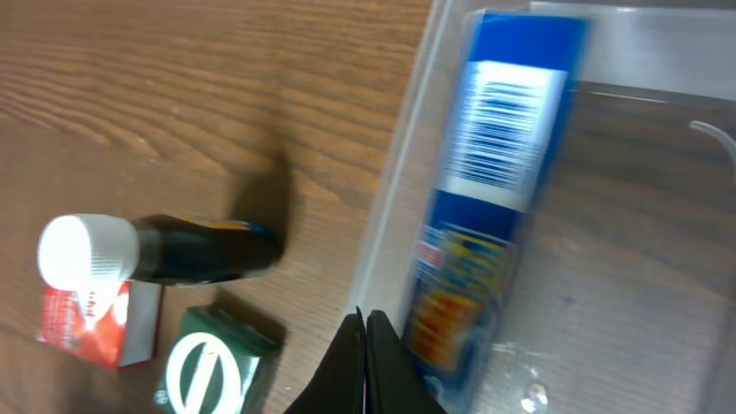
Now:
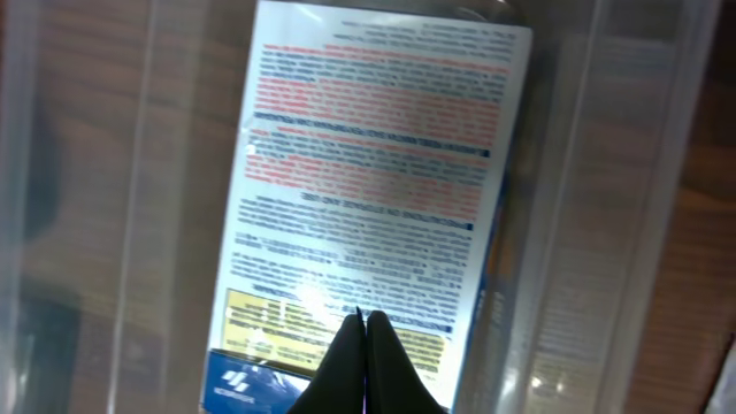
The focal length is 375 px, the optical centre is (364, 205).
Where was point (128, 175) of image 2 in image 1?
[350, 234]
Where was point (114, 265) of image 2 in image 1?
[323, 310]
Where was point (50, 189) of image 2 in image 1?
[281, 235]
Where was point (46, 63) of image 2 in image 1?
[299, 136]
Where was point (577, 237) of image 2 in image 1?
out of view
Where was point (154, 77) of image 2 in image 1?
[387, 156]
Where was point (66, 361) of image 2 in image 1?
[266, 385]
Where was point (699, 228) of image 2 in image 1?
out of view
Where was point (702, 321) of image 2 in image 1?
out of view
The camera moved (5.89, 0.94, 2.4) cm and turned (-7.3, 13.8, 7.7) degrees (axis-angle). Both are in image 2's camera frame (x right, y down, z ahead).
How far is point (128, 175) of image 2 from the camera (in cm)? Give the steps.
In image 1: (350, 234)
Lens distortion: small
Corrected for the turn = (350, 234) rotated by (7.3, -13.8, -7.7) degrees = (258, 194)
Shift in x = 258 − 128 = 130 px
Pixels from centre = 258 − 364 = -106 px
Depth = (focal length × move right − pixels from centre × move ahead) / shift = (375 × 5.89 − (-106) × 2.4) / 130 = (2208.75 − (-254.4)) / 130 = 2463.15 / 130 = 18.9 cm
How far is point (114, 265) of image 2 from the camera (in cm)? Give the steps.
In image 1: (323, 310)
Lens distortion: small
Corrected for the turn = (323, 310) rotated by (7.3, -13.8, -7.7) degrees = (242, 275)
Shift in x = 242 − 114 = 128 px
Pixels from centre = 242 − 364 = -122 px
Depth = (focal length × move right − pixels from centre × move ahead) / shift = (375 × 5.89 − (-122) × 2.4) / 128 = (2208.75 − (-292.8)) / 128 = 2501.55 / 128 = 19.5 cm
